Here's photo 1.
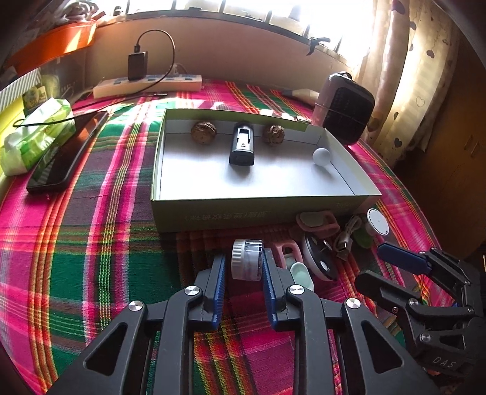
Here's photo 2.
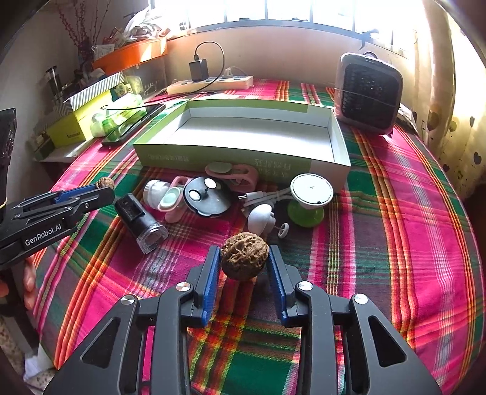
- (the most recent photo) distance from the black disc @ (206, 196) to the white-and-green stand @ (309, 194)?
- About 8.3 cm apart.
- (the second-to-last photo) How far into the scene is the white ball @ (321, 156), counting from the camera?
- Somewhere near 23.1 cm.
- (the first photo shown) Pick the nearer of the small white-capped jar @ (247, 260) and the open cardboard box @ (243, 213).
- Going with the small white-capped jar.
